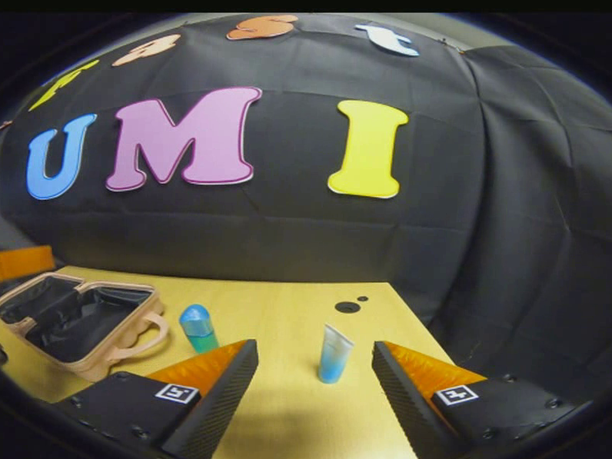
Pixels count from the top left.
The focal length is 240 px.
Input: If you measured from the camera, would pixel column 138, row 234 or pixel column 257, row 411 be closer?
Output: pixel column 257, row 411
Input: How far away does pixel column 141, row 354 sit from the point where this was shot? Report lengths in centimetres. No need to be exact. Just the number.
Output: 24
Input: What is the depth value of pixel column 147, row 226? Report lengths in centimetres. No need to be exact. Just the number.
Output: 48
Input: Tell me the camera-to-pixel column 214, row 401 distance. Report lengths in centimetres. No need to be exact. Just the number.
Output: 6
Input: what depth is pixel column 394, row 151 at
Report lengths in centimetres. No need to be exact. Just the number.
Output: 47
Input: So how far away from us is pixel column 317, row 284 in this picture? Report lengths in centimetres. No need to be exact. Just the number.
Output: 57
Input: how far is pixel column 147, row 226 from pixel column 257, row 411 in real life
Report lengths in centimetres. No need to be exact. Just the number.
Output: 52
